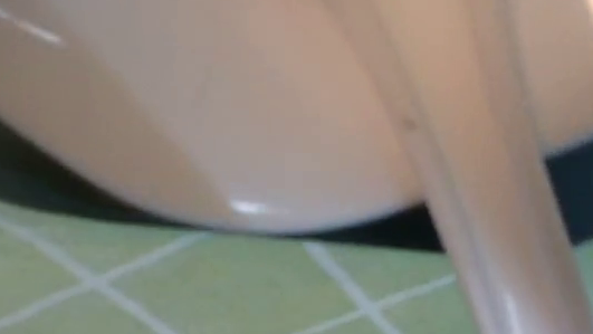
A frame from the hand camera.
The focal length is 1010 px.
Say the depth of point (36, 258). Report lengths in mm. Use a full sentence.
Point (36, 258) has a depth from the camera of 184 mm.

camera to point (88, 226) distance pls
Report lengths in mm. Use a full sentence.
In camera coordinates, point (88, 226) has a depth of 180 mm.

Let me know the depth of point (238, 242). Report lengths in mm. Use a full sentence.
The distance between the lens and point (238, 242) is 192 mm.

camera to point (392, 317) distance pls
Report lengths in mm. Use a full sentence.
By my estimate, point (392, 317) is 221 mm from the camera.

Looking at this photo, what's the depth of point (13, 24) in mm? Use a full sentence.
Point (13, 24) has a depth from the camera of 135 mm.

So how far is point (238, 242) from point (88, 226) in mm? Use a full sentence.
A straight line from point (238, 242) to point (88, 226) would be 29 mm long.

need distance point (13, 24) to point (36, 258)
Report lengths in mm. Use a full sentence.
In the real scene, point (13, 24) and point (36, 258) are separated by 62 mm, point to point.

